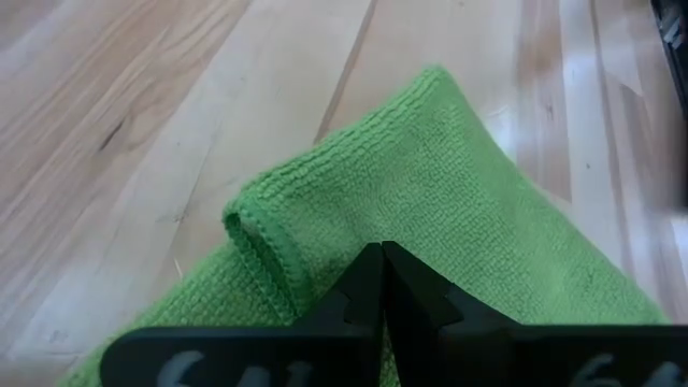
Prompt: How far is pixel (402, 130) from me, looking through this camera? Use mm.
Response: 125 millimetres

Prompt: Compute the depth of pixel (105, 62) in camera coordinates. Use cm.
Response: 10.2 centimetres

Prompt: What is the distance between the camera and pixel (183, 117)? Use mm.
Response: 106 millimetres

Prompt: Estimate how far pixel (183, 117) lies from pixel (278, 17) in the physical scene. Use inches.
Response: 2.4 inches

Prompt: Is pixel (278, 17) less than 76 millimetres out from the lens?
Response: no

